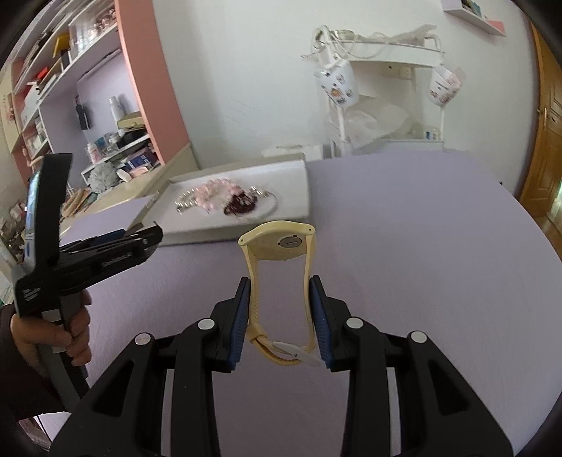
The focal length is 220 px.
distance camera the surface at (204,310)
19.8 cm.
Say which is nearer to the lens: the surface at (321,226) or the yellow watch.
The yellow watch.
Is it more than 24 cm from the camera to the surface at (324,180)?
Yep.
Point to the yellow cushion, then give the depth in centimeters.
There isn't a yellow cushion in this view.
